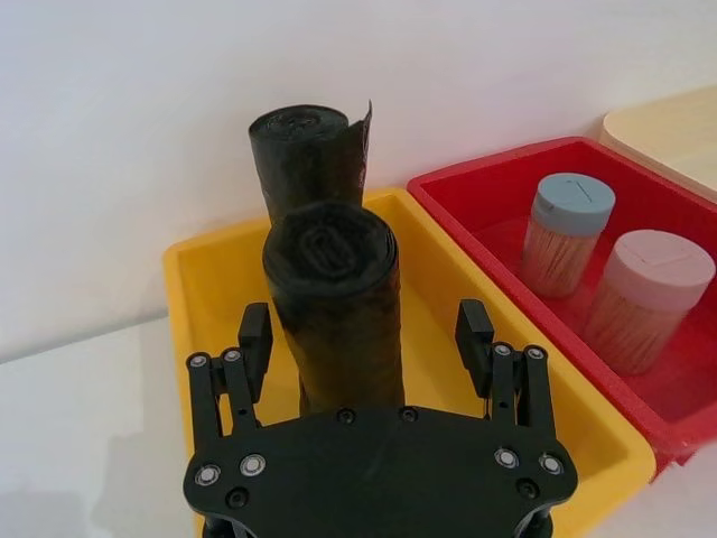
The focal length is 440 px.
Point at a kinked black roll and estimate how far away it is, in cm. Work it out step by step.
Location: (309, 156)
Edges: (256, 170), (367, 146)
Apparent span = √((367 − 256)² + (170 − 146)²) = 114 px
Real span ≈ 5.9 cm
Distance from the camera = focal length × real span ÷ apparent span = 440 × 5.9 ÷ 114 = 22.8 cm
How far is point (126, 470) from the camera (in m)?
0.256
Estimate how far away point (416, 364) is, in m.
0.305
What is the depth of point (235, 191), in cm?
31.1
